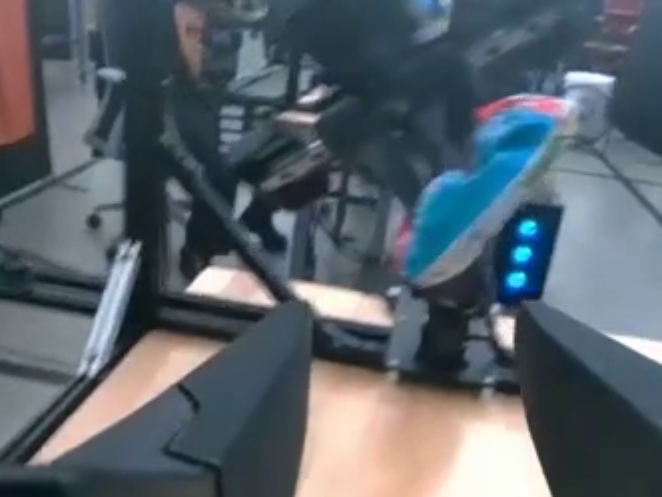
viewer distance to the spot at (x=593, y=400): 8 centimeters
closer one (the spot at (x=457, y=286), the spot at (x=236, y=374)): The spot at (x=236, y=374)
depth at the spot at (x=417, y=366): 74 centimeters
